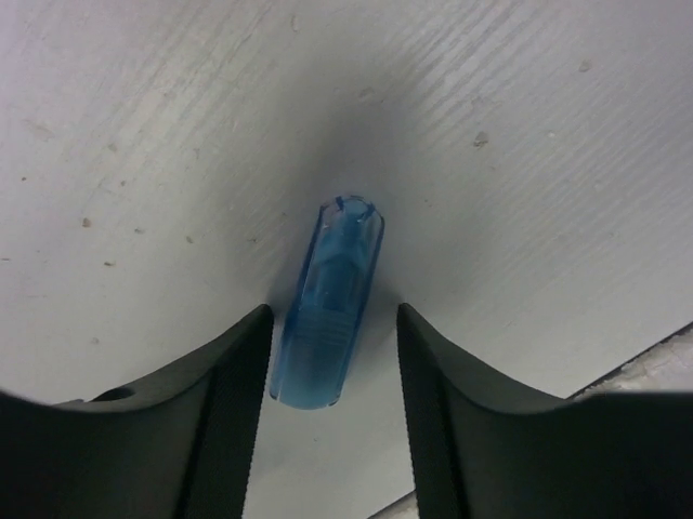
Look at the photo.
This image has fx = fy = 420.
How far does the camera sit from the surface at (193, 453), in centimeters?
7.3 centimetres
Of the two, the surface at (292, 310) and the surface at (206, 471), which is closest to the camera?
The surface at (206, 471)
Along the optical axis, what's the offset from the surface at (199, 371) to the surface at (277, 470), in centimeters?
10.9 centimetres
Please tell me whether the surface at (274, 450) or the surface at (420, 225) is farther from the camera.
The surface at (274, 450)
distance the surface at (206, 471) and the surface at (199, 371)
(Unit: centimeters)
2.0 centimetres
